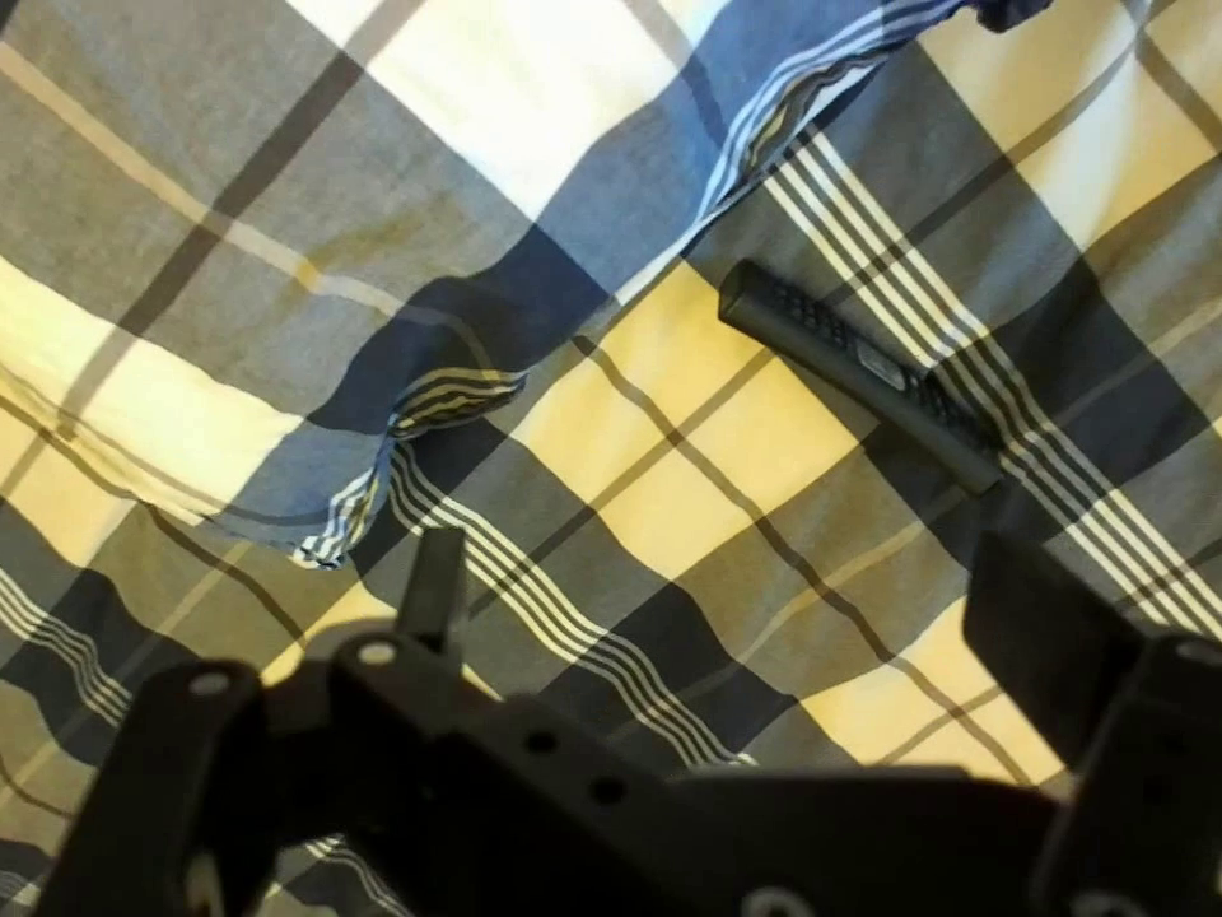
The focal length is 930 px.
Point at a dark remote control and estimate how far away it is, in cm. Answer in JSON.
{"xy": [769, 310], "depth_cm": 50.7}
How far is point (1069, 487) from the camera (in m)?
0.561
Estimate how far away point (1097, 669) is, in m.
0.124
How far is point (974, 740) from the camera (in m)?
0.660
